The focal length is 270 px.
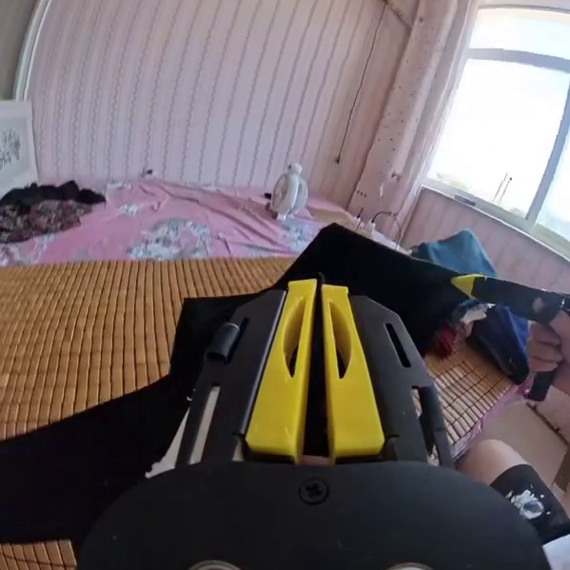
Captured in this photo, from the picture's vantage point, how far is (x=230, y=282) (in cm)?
84.9

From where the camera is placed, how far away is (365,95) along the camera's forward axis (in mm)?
1773

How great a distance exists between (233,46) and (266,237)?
135.9 cm

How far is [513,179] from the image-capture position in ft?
4.23

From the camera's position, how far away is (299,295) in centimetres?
11.0

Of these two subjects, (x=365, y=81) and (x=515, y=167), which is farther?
(x=365, y=81)

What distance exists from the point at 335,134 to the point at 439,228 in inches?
43.64

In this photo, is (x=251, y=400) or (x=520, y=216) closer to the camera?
(x=251, y=400)

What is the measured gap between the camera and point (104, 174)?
5.048 ft

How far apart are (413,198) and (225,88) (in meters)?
1.53

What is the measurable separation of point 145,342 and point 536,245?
193.3cm

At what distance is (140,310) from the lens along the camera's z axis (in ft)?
2.13

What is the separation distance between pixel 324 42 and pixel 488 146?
1.42 meters

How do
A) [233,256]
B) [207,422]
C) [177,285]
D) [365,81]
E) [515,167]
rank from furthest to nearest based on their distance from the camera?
[365,81], [515,167], [233,256], [177,285], [207,422]

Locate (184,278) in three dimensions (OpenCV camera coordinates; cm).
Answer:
(-31.6, -2.0, 81.4)

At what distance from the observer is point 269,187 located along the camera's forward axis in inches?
75.29

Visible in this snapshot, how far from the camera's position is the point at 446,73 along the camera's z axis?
118.5cm

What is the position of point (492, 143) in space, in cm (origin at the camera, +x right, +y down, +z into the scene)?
(144.6, -102.6, 136.6)

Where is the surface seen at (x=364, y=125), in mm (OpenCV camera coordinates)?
(636, -1346, 1938)

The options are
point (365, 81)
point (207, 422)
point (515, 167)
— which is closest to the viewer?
point (207, 422)

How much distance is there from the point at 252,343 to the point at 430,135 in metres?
1.94

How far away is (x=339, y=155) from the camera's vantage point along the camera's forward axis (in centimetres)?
205.2
